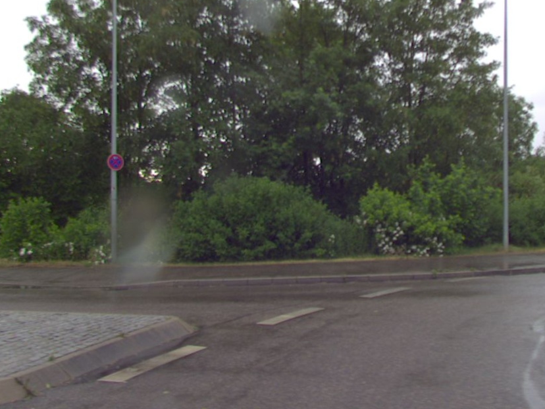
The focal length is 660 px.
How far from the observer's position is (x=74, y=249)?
18675 millimetres

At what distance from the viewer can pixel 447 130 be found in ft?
82.8

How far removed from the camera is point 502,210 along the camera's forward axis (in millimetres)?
19610

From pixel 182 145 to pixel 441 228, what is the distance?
7.76 m

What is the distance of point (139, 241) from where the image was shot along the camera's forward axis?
17.9 meters

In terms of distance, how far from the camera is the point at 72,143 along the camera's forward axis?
23.9m

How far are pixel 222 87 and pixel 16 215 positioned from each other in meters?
7.11

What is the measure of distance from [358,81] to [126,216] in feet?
30.3

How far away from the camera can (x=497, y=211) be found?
19.2 meters

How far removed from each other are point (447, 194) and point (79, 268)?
9.96m

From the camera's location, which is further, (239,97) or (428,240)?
(239,97)

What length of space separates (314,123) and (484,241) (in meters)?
6.92

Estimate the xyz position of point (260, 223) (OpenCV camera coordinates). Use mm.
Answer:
(-278, 474, 16980)

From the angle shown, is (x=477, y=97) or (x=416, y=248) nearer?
(x=416, y=248)

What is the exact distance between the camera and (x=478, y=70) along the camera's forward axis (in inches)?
910

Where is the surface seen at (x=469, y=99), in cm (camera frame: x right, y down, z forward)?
(696, -358, 2263)

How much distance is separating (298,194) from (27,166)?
1013 cm

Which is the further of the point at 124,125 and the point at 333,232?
the point at 124,125

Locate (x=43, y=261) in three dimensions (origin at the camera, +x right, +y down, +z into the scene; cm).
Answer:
(-615, 148, 1829)

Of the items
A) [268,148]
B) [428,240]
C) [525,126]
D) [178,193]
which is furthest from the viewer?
[525,126]

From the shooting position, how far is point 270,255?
690 inches

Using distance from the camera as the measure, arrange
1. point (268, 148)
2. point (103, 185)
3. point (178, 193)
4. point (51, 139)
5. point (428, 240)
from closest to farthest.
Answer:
point (428, 240) < point (268, 148) < point (178, 193) < point (51, 139) < point (103, 185)

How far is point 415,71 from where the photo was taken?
2342 centimetres
